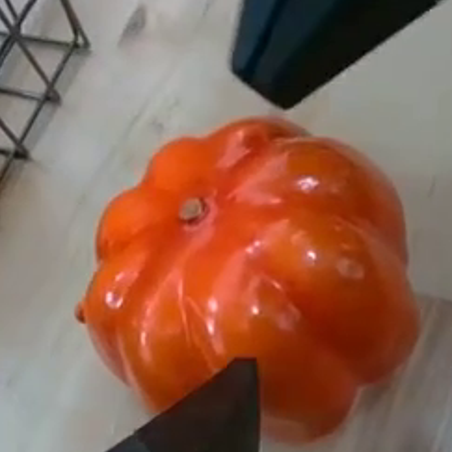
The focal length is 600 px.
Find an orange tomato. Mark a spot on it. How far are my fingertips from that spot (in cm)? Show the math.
Where the fingertips would meet: at (362, 382), depth: about 11.0 cm
Orange tomato: at (250, 244), depth: about 11.8 cm
Forward = object depth - fingertip depth = 11.8 - 11.0 = 0.8 cm
Right of the fingertips: about -2.1 cm
Down from the fingertips: about -2.5 cm
Total distance = sqrt(forward^2 + right^2 + down^2) = sqrt(0.8^2 + (-2.1)^2 + (-2.5)^2) = 3.4 cm
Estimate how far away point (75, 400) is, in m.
0.181
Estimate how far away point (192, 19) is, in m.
0.234
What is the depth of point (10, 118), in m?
0.230
